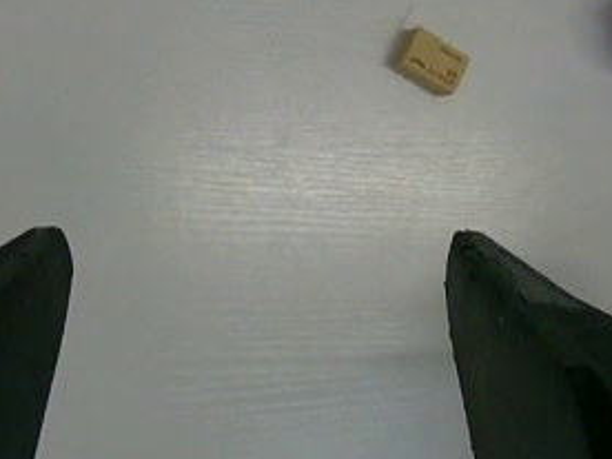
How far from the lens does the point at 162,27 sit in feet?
1.27

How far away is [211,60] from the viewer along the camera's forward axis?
15.62 inches

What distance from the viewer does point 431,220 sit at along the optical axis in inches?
17.37

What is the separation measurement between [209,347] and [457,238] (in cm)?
25.6

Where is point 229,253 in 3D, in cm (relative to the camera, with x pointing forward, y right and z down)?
(40.6, -3.6, 1.1)

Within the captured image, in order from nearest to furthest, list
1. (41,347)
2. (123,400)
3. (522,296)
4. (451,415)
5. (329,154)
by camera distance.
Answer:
(522,296) → (41,347) → (123,400) → (329,154) → (451,415)

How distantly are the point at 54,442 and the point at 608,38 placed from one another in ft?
1.15

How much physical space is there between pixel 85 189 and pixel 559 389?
1.039 ft

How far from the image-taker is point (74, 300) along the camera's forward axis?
383mm

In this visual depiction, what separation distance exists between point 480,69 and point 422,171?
0.06 m

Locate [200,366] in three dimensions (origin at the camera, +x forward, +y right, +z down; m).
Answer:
(0.405, -0.049, 0.063)

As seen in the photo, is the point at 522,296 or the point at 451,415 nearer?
the point at 522,296

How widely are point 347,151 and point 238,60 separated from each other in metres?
0.07

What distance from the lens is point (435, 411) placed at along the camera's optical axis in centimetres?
44.9

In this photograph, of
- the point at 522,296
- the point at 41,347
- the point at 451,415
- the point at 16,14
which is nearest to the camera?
the point at 522,296

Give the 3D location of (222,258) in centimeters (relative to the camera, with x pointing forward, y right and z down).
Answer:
(40.5, -3.9, 1.3)

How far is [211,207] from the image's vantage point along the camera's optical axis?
1.317 ft

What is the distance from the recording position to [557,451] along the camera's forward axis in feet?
0.31

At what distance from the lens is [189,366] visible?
403 mm

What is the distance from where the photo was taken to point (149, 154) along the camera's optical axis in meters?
0.39

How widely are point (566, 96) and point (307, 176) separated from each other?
15.5cm

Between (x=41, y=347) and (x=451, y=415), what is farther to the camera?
(x=451, y=415)
